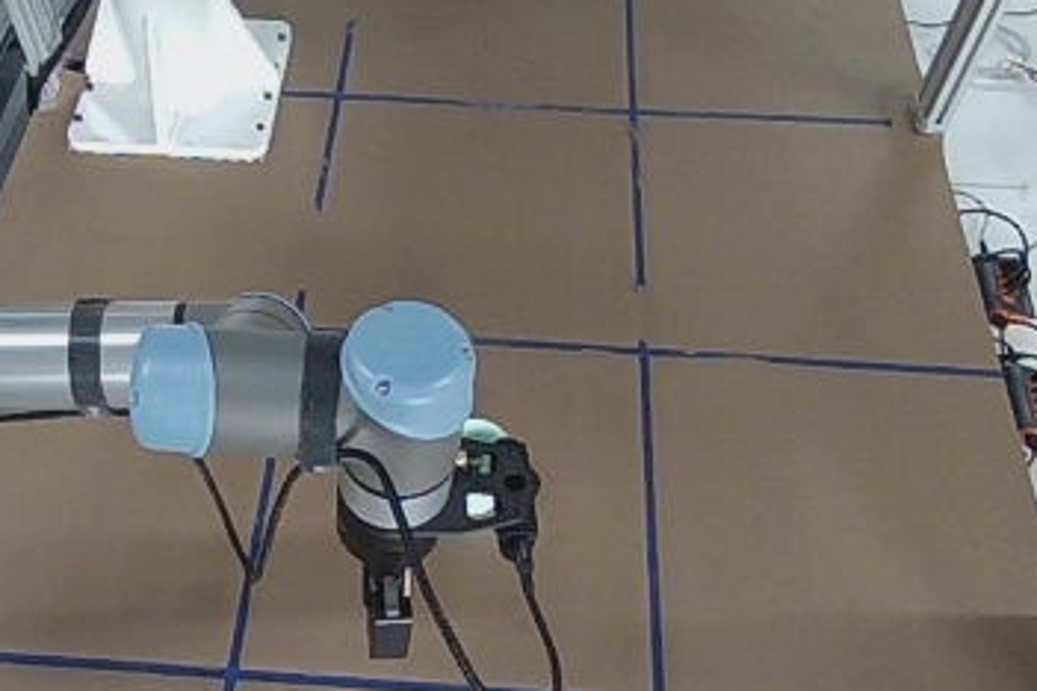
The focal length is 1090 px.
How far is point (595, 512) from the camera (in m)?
1.123
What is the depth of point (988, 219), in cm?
148.3
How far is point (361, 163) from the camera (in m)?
1.409
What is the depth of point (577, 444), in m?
1.172
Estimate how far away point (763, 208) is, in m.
1.373
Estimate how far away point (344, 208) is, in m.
1.367
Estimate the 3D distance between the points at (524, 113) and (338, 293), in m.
0.390
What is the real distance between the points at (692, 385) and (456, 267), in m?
0.311
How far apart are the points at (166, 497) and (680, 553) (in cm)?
52.7
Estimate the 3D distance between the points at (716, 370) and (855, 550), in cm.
24.6
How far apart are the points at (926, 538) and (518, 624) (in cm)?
42.7
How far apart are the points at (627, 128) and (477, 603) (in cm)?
70.4
